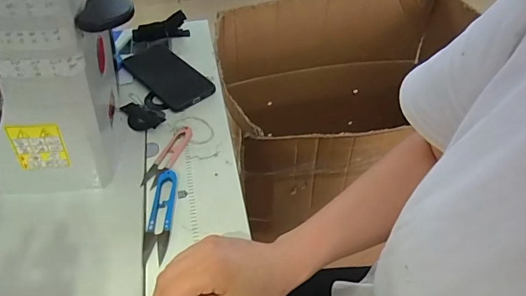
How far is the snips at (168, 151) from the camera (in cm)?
50.2
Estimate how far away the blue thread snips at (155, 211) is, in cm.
44.2
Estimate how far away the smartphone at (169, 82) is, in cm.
62.0
